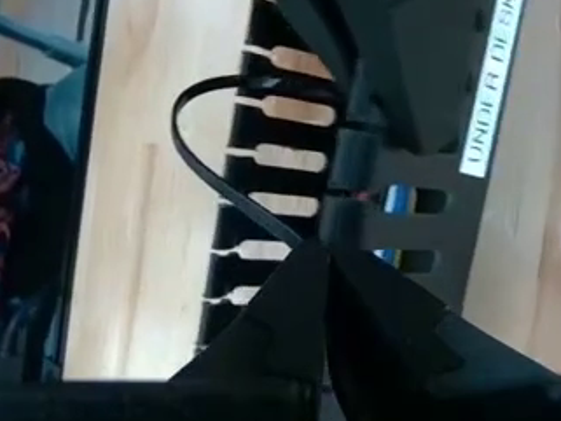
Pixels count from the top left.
**Question:** From this vantage point, how far off is the spot at (152, 69)? Use a full sentence.
**Answer:** The photo places the spot at (152, 69) at a depth of 12.2 inches.

**Question:** Length of the straight line joining the spot at (152, 69) and the spot at (133, 2)? Use a full sentence.
**Answer:** The Euclidean distance from the spot at (152, 69) to the spot at (133, 2) measures 2.2 inches.

**Question:** I'd like to know which is nearer the camera: the spot at (103, 315) or the spot at (360, 194). Use a full sentence.
**Answer:** For the spot at (103, 315) versus the spot at (360, 194), closer to the camera is the spot at (360, 194).

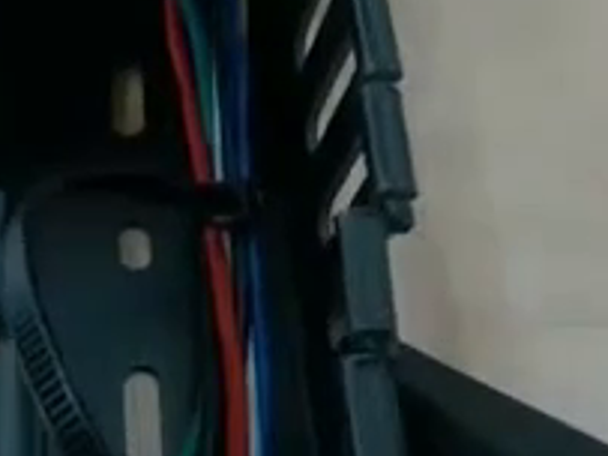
**Question:** From this vantage point, how far off is the spot at (241, 277)? Use a full sentence.
**Answer:** The photo places the spot at (241, 277) at a depth of 5.0 inches.

**Question:** Length of the straight line joining the spot at (363, 31) and the spot at (381, 118)? Use a full sentence.
**Answer:** The Euclidean distance from the spot at (363, 31) to the spot at (381, 118) measures 0.4 inches.

**Question:** I'd like to know which is nearer the camera: the spot at (178, 121) or the spot at (381, 118). Use a full sentence.
**Answer:** For the spot at (178, 121) versus the spot at (381, 118), closer to the camera is the spot at (381, 118).

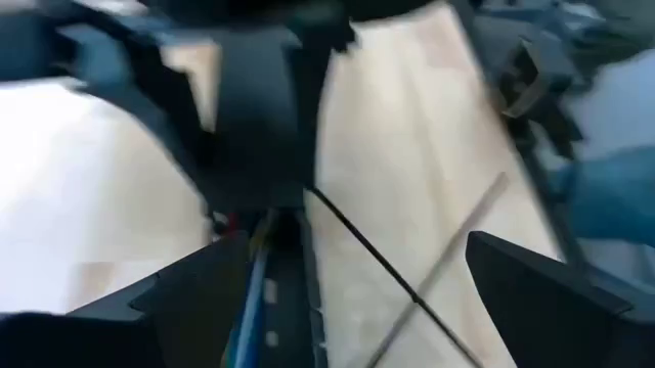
**Question:** From this vantage point, how far off is the spot at (546, 123)? Use a full sentence.
**Answer:** The photo places the spot at (546, 123) at a depth of 9.3 inches.

**Question:** Length of the straight line joining the spot at (425, 212) and the spot at (241, 218)? Use a full sentence.
**Answer:** The Euclidean distance from the spot at (425, 212) to the spot at (241, 218) measures 4.8 inches.

**Question:** I'd like to know which is nearer the camera: the spot at (508, 74) or the spot at (126, 177). Use a full sentence.
**Answer:** For the spot at (508, 74) versus the spot at (126, 177), closer to the camera is the spot at (126, 177).

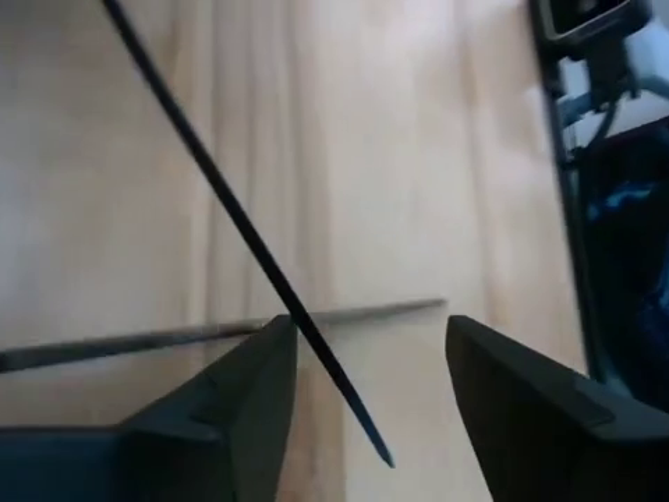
**Question:** From this vantage point, how far off is the spot at (113, 356)? Use a full sentence.
**Answer:** The photo places the spot at (113, 356) at a depth of 4.2 inches.

**Question:** Length of the straight line joining the spot at (176, 205) and the spot at (113, 356)? Use a full sentence.
**Answer:** The Euclidean distance from the spot at (176, 205) to the spot at (113, 356) measures 1.6 inches.

**Question:** I'd like to know which is nearer the camera: the spot at (353, 159) or the spot at (186, 67). Use a full sentence.
**Answer:** For the spot at (353, 159) versus the spot at (186, 67), closer to the camera is the spot at (186, 67).

